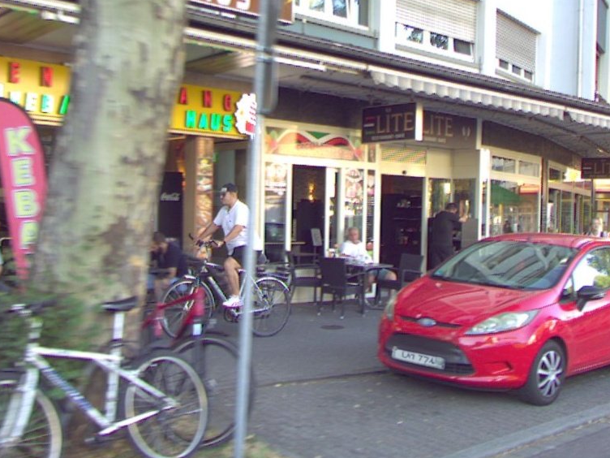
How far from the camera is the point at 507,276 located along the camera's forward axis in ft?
30.3

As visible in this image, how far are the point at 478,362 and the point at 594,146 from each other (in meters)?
18.8

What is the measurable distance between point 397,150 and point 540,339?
925 centimetres

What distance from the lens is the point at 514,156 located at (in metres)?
18.2

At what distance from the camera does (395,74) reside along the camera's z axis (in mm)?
11381

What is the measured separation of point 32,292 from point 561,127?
655 inches

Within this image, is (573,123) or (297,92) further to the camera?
(573,123)

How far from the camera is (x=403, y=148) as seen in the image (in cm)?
1608

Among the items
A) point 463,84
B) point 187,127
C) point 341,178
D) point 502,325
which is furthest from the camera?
point 341,178

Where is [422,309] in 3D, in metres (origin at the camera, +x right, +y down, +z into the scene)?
(1.05, 0.70, 7.33)

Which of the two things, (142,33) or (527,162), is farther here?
(527,162)

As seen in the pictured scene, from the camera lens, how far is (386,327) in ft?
24.9

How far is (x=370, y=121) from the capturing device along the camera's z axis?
1373 centimetres

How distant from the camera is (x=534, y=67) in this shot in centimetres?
1953

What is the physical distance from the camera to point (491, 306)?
712 cm

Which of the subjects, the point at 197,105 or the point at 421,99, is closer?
the point at 197,105

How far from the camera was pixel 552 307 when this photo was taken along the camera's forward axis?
287 inches

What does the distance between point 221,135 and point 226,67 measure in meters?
1.24

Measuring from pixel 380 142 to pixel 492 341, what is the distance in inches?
354

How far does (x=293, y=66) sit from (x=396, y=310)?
5.30 m

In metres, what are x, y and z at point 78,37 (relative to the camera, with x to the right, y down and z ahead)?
(-1.23, -1.00, 4.32)

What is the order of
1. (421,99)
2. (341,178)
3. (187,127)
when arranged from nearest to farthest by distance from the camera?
(187,127) < (341,178) < (421,99)

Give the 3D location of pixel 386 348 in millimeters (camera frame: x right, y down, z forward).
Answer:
(750, 1075, 7564)
